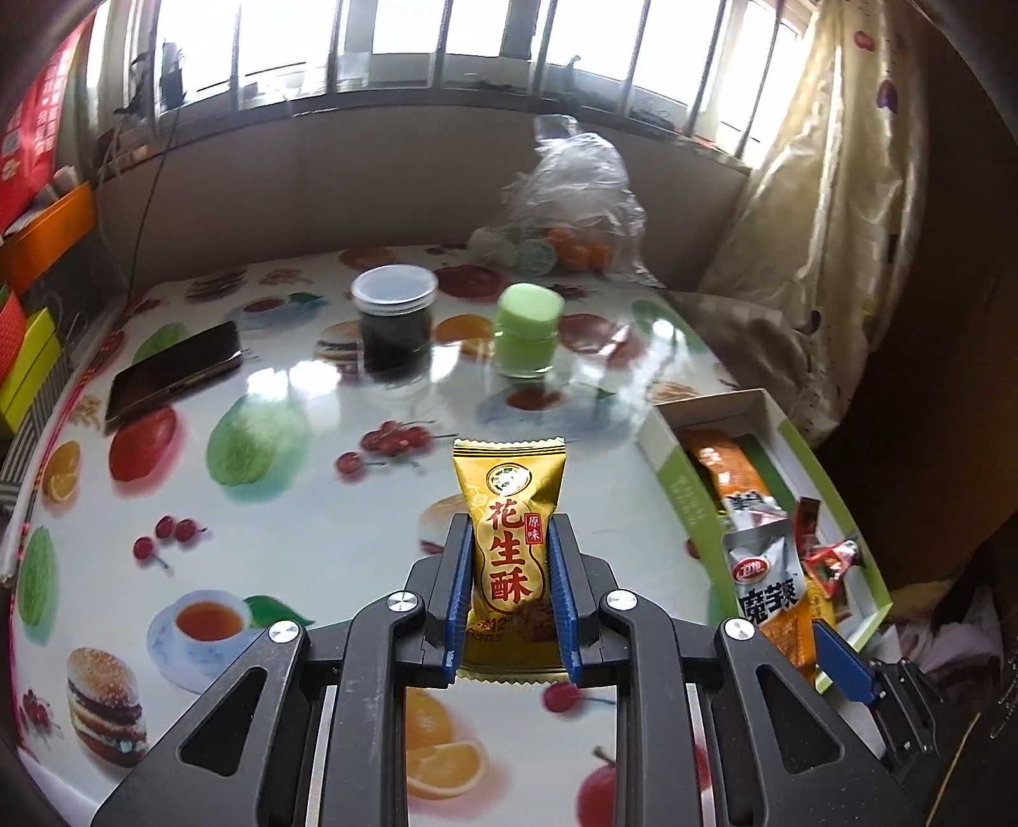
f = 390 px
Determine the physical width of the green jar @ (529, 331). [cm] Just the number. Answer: 5.1
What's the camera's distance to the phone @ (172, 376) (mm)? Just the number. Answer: 259
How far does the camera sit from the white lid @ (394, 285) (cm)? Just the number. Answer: 29.5
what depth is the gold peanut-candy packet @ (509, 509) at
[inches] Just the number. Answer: 4.5
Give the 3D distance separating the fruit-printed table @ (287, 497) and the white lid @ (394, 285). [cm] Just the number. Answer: 18.3
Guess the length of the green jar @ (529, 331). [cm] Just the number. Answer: 8.0
